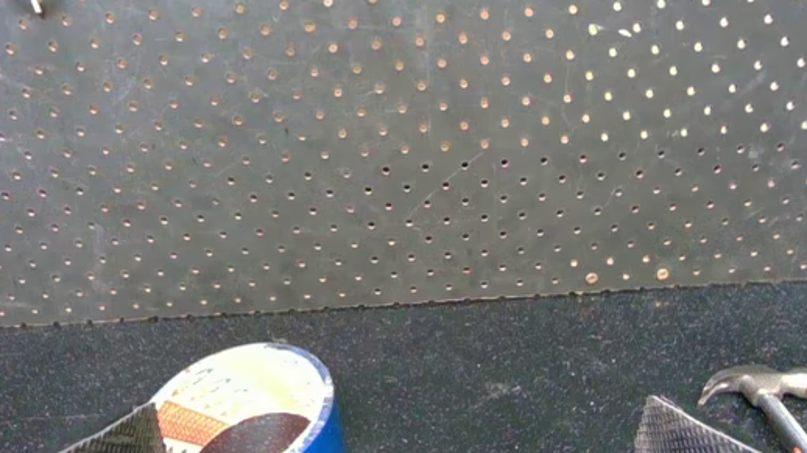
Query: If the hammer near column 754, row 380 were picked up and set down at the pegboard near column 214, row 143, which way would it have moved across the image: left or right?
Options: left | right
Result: left
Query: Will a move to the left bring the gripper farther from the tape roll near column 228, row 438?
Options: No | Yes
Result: No
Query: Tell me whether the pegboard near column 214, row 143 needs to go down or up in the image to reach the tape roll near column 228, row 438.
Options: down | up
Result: down
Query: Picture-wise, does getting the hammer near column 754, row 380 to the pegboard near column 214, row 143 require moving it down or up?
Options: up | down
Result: up
